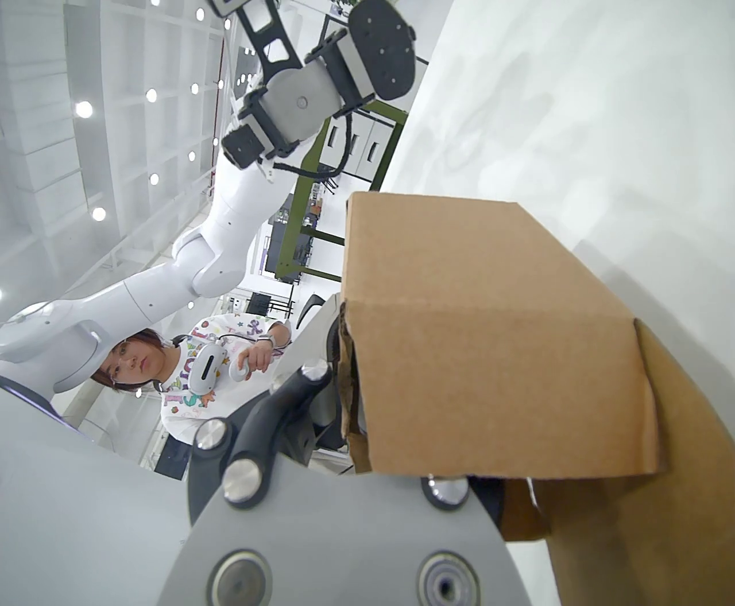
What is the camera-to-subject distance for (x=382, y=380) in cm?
6.1

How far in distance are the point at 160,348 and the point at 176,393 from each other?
140 mm

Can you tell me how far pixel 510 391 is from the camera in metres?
0.061

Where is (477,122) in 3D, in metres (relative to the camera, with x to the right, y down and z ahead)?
(0.112, -0.160, 0.258)

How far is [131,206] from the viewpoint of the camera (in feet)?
14.899

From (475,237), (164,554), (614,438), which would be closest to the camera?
(614,438)

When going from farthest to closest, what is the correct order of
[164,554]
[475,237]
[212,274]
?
1. [212,274]
2. [164,554]
3. [475,237]

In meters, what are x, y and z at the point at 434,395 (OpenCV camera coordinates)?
(0.016, 0.024, 0.060)

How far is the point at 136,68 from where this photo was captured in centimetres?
378.8

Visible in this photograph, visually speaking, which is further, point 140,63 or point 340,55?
point 140,63

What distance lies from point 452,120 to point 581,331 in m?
0.315

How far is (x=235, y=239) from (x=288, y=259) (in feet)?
1.981

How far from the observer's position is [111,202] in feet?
13.746

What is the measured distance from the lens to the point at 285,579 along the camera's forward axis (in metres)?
0.042

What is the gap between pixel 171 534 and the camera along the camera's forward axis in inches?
12.27

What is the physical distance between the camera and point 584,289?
0.253 feet

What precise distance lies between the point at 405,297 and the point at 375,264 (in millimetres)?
16

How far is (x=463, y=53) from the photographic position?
29.8 cm

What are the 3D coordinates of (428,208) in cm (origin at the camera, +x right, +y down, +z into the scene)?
(2.8, -3.4, 11.6)

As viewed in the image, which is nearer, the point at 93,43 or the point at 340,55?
the point at 340,55

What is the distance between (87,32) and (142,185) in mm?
2235

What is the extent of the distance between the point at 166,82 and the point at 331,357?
6471mm

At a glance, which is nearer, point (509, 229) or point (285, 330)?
point (509, 229)
